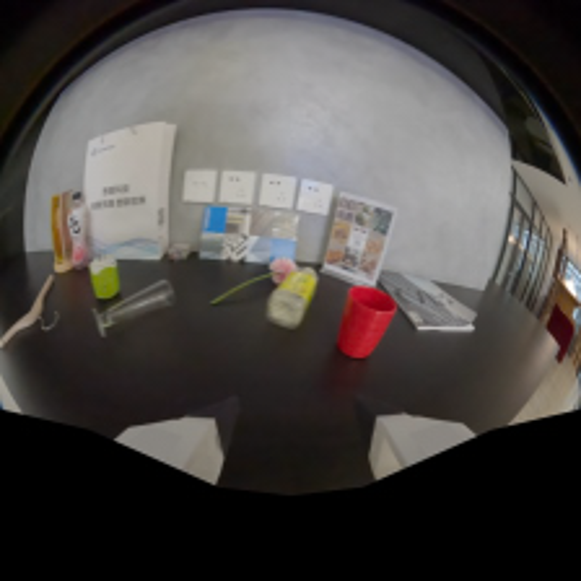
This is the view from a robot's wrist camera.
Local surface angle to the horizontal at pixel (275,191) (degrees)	87
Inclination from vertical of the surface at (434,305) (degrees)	89
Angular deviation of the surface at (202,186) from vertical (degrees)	1
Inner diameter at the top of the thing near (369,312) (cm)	6.3
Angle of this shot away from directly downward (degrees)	62
